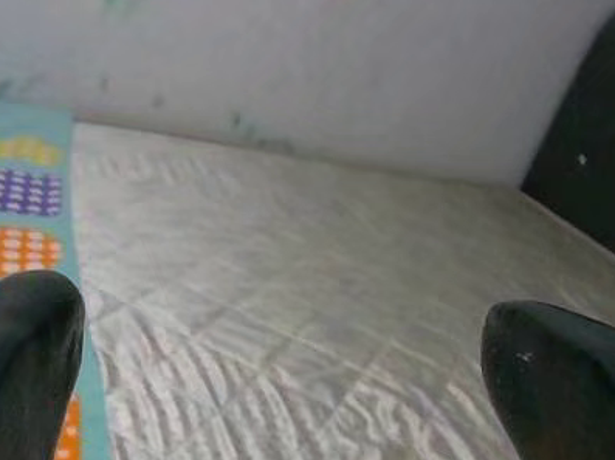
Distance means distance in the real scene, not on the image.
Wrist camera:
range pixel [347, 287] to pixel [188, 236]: 257 millimetres
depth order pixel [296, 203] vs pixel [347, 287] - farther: pixel [296, 203]
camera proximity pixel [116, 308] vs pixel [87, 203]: pixel [116, 308]
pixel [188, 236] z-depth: 962 millimetres
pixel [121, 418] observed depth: 583 millimetres
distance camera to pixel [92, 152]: 1141 millimetres
